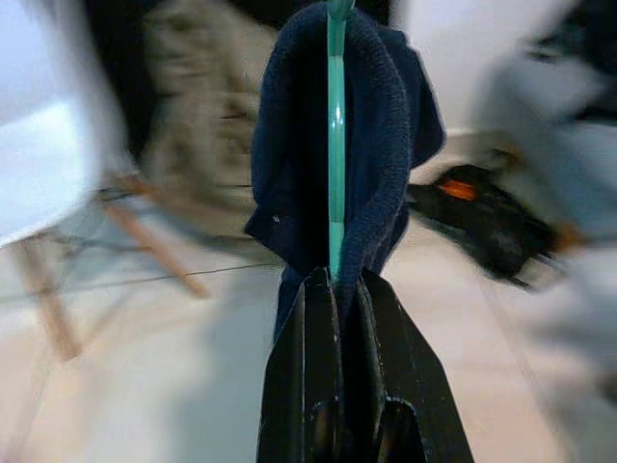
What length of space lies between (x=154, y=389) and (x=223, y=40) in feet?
2.507

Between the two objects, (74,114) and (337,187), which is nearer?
(337,187)

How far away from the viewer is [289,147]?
0.133m

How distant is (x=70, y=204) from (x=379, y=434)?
794mm

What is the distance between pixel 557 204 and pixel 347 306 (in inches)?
37.46

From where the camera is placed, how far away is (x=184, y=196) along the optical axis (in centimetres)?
89.8

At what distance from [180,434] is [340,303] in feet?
2.763

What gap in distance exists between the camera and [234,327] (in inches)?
34.99

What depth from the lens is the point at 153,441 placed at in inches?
30.48

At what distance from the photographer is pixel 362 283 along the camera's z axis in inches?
3.46

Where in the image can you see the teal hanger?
(336, 146)

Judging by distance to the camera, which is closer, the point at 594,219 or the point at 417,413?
the point at 417,413

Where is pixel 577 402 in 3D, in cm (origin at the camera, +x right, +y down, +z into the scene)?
(54.4, 35.8, 78.2)

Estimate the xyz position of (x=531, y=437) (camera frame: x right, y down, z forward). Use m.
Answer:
(0.438, 0.417, 0.759)

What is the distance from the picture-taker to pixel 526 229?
0.940 metres

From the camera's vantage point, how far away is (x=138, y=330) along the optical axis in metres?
0.906

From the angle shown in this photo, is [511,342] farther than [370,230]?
Yes

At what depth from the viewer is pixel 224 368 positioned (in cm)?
83.8
